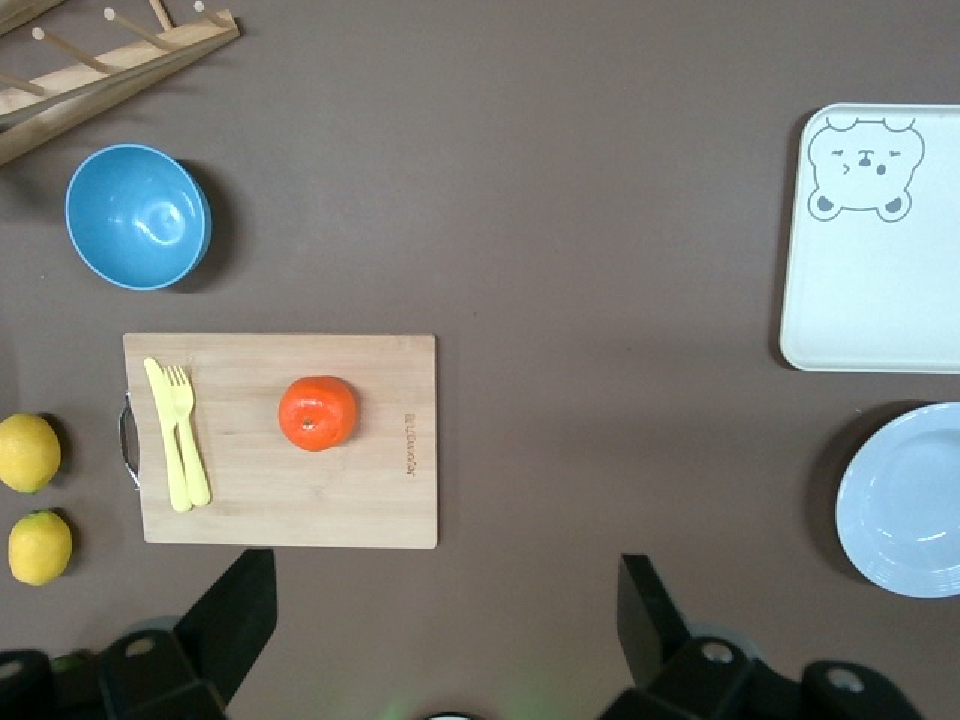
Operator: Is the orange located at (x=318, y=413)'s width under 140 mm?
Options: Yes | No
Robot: Yes
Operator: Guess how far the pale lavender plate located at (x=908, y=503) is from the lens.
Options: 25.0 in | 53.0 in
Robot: 25.0 in
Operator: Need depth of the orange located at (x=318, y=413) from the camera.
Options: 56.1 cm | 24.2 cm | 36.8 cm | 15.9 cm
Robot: 56.1 cm
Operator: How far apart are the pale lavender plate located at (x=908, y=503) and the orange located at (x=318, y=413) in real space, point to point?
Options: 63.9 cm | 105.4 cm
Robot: 63.9 cm
